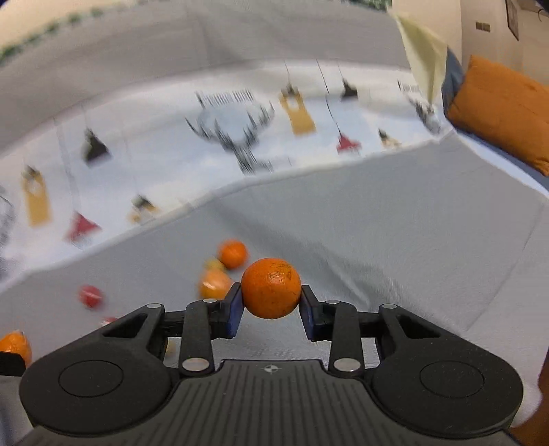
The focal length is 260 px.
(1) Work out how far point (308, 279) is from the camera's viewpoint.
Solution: about 28.7 centimeters
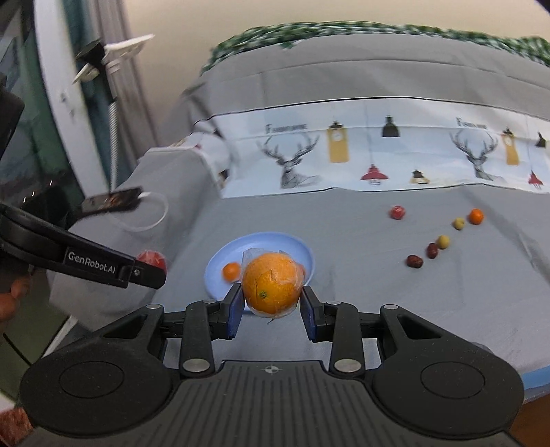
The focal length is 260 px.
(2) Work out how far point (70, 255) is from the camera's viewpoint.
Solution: about 10.8 centimeters
